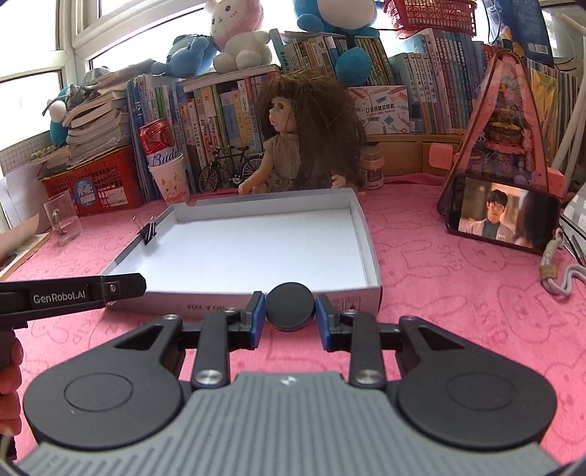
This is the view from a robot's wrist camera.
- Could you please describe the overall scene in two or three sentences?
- A pink patterned surface holds a shallow open container with a white interior, with the dark gripper reaching in from the bottom of the view. Behind it are rows of books, a long-haired doll, a small model bicycle and red baskets, with plush toys on top near a window. A phone showing a person on its screen stands on the right.
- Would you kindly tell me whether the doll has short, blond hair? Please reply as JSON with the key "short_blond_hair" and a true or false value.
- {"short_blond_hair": false}
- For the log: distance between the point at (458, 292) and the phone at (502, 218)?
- 5.5 inches
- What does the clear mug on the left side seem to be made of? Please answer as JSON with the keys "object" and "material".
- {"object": "clear mug", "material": "glass or clear plastic"}
